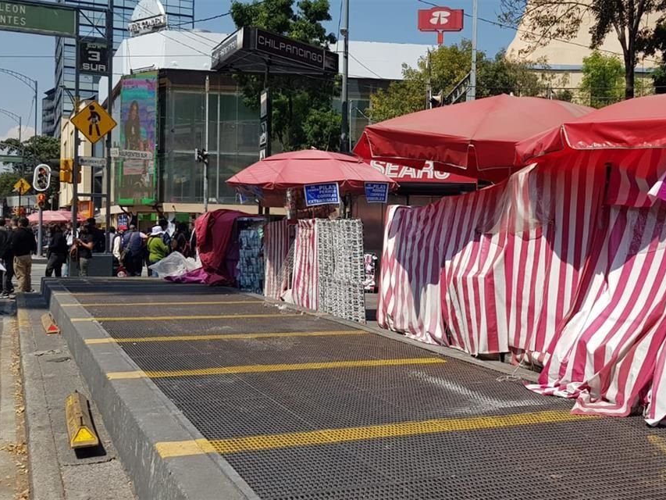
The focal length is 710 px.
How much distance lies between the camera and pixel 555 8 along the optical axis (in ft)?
61.0

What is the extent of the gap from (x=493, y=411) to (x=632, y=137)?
215cm

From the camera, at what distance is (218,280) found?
14522mm

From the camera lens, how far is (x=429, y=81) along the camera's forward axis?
91.7ft

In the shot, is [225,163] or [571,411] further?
[225,163]

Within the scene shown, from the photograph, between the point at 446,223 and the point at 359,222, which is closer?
the point at 446,223

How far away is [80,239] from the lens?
55.7ft

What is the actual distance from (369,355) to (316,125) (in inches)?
1036

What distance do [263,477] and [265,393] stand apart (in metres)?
1.77

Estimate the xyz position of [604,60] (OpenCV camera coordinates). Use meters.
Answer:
(12.90, -8.99, 33.77)

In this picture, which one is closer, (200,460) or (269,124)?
(200,460)

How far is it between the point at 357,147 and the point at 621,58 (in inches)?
1305

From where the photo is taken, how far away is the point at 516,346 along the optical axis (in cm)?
649

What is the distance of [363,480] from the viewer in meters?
3.55

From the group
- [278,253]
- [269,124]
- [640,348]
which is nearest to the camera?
[640,348]

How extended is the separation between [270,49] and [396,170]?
14.0ft

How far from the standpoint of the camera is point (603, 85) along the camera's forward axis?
32.5 m

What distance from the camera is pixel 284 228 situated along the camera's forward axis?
11.8 m

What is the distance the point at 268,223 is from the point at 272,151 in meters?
29.1

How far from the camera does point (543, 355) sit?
6.08m

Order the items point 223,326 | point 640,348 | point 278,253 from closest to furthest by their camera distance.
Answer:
point 640,348 → point 223,326 → point 278,253

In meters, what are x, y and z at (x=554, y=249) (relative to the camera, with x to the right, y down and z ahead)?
(1.93, 0.00, 6.17)

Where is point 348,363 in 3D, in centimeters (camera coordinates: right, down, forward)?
(14, 104, 646)
